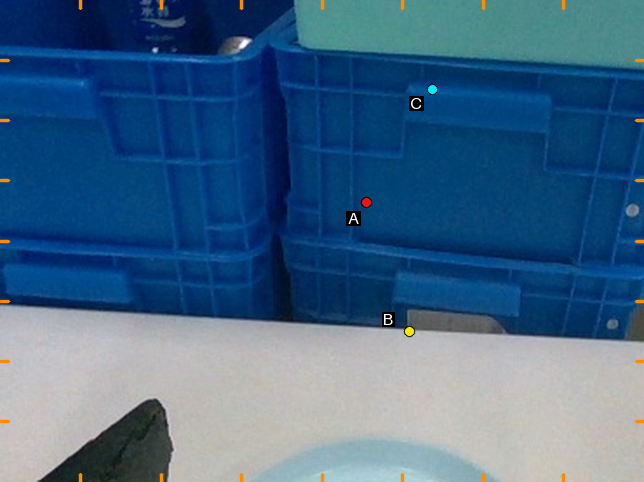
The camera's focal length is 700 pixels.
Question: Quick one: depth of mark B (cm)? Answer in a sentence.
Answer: The distance from the camera to mark B comes out to 55.9cm.

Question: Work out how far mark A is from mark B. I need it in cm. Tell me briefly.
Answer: Mark A and mark B are 11.0cm apart.

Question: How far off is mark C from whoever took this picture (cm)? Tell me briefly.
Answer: Looking through the camera, mark C is about 50.3cm away.

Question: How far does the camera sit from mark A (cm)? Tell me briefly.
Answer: Along the camera's viewing axis, mark A is 56.4cm out.

